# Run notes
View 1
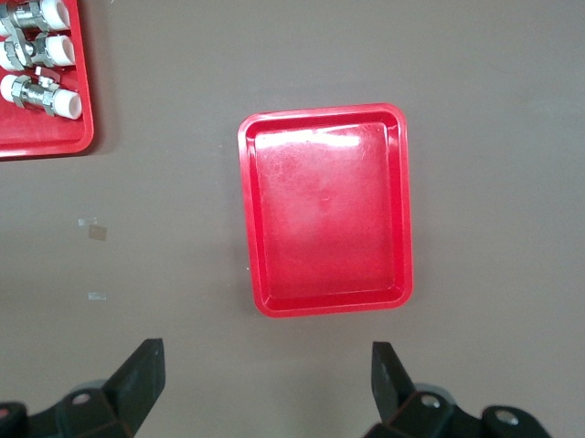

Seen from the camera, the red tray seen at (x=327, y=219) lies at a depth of 594 millimetres.
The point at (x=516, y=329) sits 626 millimetres from the camera.
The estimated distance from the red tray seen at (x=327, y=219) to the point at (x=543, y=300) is 411 millimetres.
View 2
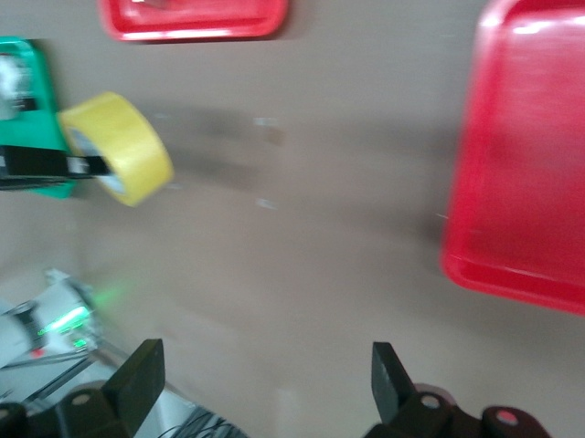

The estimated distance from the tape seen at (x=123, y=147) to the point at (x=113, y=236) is 552 millimetres.
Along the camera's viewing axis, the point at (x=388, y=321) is 554 millimetres out.
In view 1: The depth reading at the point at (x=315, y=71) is 564 millimetres.
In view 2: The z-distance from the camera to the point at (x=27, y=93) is 716 millimetres.
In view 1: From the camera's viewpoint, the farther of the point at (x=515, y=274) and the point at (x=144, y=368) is the point at (x=515, y=274).
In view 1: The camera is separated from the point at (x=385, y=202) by 591 millimetres.
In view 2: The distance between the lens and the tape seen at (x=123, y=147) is 337 millimetres.
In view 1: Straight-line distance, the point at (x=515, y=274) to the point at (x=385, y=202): 266 millimetres.
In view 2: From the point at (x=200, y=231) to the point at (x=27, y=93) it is 463 millimetres.
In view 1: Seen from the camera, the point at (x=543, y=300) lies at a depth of 619 millimetres.
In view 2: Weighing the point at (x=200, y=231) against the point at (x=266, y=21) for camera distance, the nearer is the point at (x=266, y=21).
